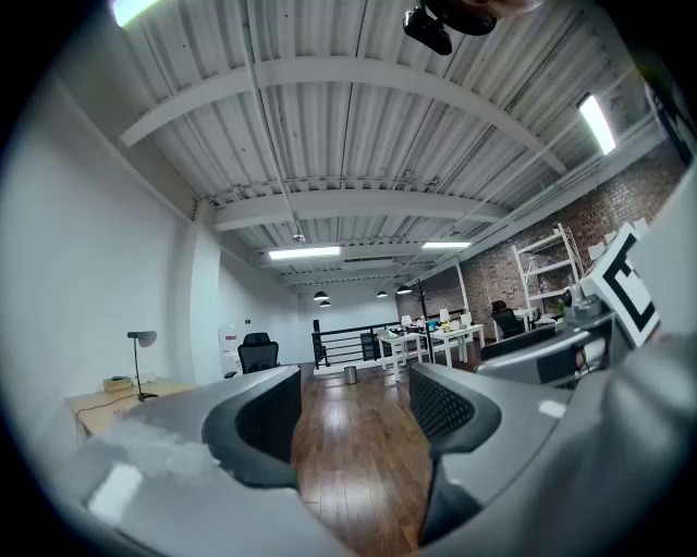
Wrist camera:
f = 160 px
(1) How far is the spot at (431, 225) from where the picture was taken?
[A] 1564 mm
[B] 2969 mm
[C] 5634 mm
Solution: [B] 2969 mm
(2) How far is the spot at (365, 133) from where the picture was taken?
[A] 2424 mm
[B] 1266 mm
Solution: [B] 1266 mm
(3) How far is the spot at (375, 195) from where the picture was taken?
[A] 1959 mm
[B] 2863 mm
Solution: [A] 1959 mm
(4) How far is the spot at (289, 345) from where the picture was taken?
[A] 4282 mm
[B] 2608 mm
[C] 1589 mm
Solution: [A] 4282 mm
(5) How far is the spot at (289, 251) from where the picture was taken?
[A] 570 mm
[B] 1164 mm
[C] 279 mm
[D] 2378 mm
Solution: [D] 2378 mm
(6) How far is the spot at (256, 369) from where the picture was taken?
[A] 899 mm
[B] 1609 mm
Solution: [B] 1609 mm
